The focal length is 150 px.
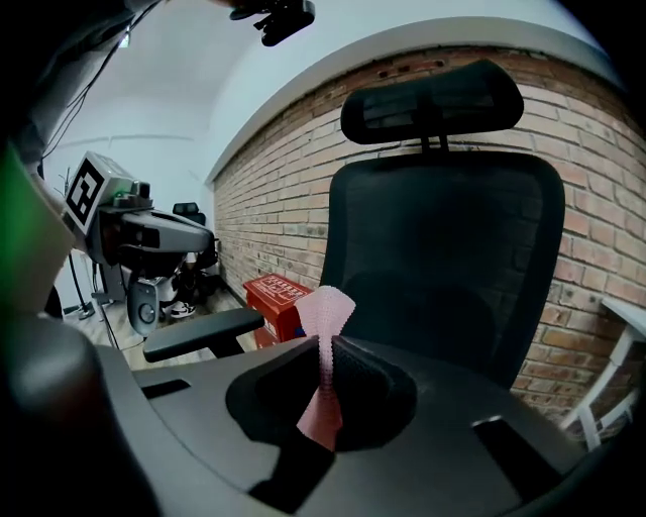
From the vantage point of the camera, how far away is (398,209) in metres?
0.30

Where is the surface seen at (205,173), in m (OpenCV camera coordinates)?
(-1.583, -1.136, 1.553)

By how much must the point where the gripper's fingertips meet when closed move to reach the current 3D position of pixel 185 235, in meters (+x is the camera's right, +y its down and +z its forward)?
(-0.143, -0.078, 0.022)

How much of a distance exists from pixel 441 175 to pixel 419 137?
0.09m

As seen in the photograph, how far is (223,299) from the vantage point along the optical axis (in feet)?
5.04

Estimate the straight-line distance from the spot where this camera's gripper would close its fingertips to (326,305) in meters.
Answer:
0.02

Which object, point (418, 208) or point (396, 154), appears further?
point (396, 154)

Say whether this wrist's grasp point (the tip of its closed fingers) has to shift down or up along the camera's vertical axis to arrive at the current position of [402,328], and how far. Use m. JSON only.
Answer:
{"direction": "down", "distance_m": 0.100}

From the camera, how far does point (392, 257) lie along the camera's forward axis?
12.50 inches

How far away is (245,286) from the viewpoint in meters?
0.69

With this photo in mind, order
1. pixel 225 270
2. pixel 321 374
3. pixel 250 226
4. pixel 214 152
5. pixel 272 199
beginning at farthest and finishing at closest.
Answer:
pixel 225 270, pixel 214 152, pixel 250 226, pixel 272 199, pixel 321 374

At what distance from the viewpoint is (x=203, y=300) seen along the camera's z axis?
1.47m

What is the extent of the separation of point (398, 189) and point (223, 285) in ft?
7.44

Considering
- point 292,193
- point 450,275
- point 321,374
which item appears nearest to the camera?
point 321,374

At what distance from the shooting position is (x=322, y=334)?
10.9cm

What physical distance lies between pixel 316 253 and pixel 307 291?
16.1 cm

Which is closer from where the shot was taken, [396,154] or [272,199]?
[396,154]

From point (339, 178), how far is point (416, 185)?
208mm

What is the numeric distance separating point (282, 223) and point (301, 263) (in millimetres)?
238

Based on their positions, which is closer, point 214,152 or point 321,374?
point 321,374

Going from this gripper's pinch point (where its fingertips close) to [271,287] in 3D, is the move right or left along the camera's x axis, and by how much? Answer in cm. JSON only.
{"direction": "left", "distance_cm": 23.7}

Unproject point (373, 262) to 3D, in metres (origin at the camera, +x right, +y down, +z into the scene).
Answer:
(0.115, 0.008, 0.346)

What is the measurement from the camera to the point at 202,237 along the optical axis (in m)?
0.14

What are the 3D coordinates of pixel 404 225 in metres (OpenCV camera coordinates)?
(0.168, -0.070, 0.296)

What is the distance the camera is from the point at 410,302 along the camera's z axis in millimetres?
287

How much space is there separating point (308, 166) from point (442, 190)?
0.53 metres

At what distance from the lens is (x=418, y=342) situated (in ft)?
0.89
